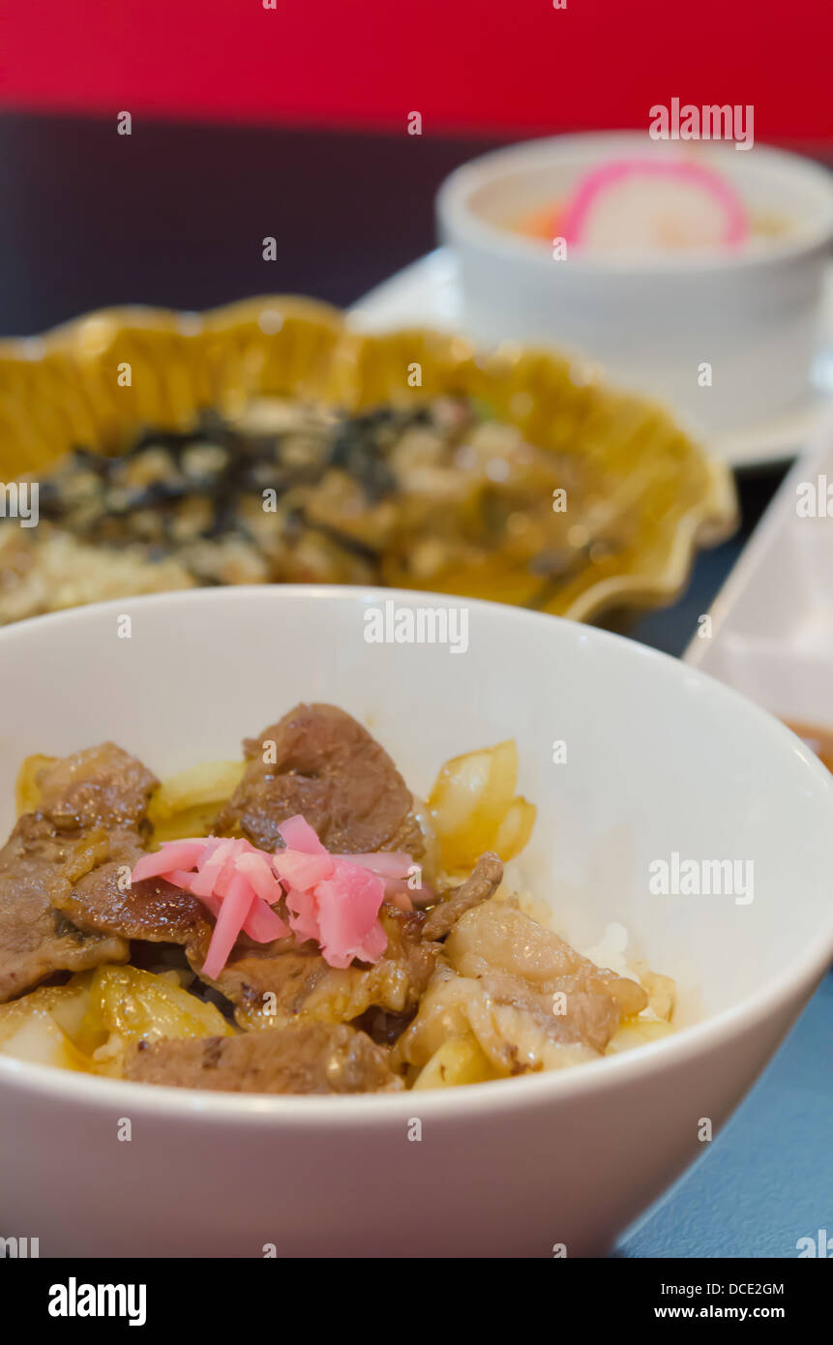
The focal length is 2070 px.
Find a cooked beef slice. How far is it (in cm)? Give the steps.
Location: (269, 1061)
Edge pixels: (127, 1061), (388, 1064)
Span in pixels = √((388 − 127)² + (1064 − 1061)²) = 261 px
Real span ≈ 4.5 cm
Depth = focal length × real span / span in pixels = 2070 × 4.5 / 261 = 35.7 cm
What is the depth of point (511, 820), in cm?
44.5
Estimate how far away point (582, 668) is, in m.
0.455
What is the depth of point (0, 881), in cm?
41.2
